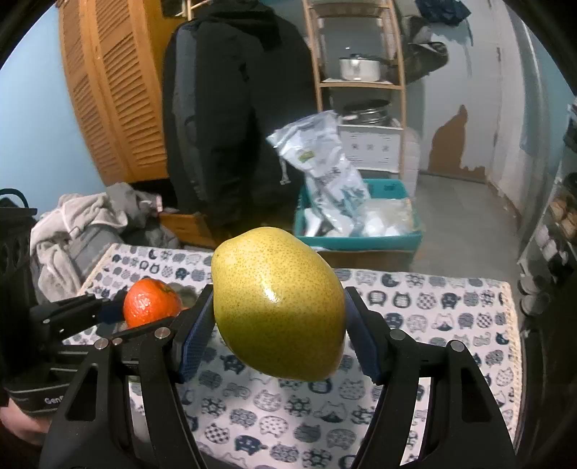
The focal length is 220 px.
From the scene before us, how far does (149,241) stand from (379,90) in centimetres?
128.0

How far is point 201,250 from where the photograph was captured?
3.625ft

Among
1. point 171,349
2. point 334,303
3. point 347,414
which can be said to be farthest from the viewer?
point 347,414

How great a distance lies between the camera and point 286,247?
9.4cm

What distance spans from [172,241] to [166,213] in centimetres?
15.4

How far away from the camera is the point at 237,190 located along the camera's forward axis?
68.4cm

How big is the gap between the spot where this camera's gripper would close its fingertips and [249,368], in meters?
0.27

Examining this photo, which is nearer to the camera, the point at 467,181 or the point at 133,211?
the point at 133,211

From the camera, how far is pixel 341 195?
1.927 feet

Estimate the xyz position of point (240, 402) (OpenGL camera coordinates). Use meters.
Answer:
(-0.061, -0.267, -0.274)

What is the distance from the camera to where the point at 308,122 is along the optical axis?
1.817 feet

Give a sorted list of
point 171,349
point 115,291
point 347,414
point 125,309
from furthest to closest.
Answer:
point 115,291, point 347,414, point 125,309, point 171,349

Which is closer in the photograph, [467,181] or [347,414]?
[347,414]

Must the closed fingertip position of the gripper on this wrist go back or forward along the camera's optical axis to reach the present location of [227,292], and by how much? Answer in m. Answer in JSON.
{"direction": "back", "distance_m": 0.040}

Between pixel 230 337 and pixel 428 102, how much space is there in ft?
5.42

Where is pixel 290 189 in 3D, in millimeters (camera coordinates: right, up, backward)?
(37, 138, -693)

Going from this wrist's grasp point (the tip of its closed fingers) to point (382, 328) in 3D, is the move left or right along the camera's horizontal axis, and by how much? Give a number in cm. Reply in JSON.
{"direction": "right", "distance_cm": 4.0}

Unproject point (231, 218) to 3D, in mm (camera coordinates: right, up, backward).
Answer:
(-157, 49, -727)

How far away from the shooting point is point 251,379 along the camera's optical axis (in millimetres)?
305

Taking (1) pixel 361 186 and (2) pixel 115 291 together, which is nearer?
(2) pixel 115 291

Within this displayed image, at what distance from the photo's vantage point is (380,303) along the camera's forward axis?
1.230 feet

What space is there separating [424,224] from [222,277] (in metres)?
1.22

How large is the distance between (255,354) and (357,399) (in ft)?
1.01

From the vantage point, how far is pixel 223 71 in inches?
19.10

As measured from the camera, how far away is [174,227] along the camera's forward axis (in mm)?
1066

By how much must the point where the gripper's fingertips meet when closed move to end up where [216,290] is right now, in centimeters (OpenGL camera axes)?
(-2.9, 1.1, 3.5)

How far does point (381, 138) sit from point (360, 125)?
83 mm
